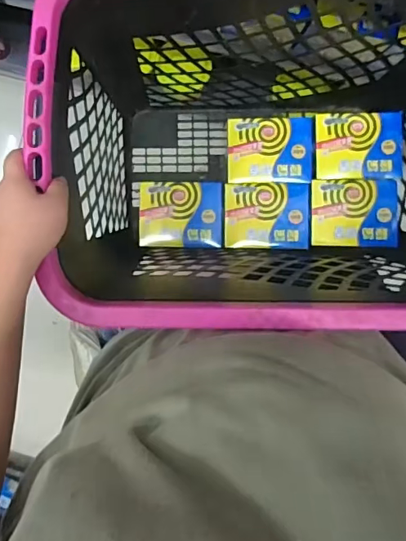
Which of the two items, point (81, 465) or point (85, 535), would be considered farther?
point (81, 465)

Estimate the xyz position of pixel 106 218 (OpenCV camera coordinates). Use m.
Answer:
(-0.148, -0.080, 0.709)

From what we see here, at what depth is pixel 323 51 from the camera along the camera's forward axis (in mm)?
651

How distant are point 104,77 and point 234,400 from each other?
50.3 centimetres

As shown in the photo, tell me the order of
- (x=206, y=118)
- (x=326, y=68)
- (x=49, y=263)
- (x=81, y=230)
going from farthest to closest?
(x=206, y=118) → (x=326, y=68) → (x=81, y=230) → (x=49, y=263)

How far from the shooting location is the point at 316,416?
11.44 inches

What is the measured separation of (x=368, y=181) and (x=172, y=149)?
13.65 inches

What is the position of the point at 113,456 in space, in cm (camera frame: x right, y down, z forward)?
(-5.0, 10.0, 26.9)

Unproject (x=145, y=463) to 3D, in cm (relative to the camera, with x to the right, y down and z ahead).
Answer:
(-3.1, 10.0, 26.2)

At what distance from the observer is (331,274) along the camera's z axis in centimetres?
61.6

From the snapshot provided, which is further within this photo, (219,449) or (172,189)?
(172,189)

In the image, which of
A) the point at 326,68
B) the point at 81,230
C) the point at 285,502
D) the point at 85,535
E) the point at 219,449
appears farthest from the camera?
the point at 326,68

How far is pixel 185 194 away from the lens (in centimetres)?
75.4

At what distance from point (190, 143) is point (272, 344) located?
59.8 cm

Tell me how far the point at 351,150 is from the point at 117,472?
645mm

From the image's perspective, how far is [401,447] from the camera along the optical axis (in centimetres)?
29.1

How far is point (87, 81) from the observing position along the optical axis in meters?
0.567

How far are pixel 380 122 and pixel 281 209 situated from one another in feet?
0.669

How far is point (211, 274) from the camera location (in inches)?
24.38

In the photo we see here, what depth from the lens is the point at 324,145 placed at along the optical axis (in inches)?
29.76

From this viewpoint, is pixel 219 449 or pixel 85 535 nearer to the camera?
pixel 85 535

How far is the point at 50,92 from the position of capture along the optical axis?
17.58 inches

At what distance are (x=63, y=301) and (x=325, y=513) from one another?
29.9 centimetres
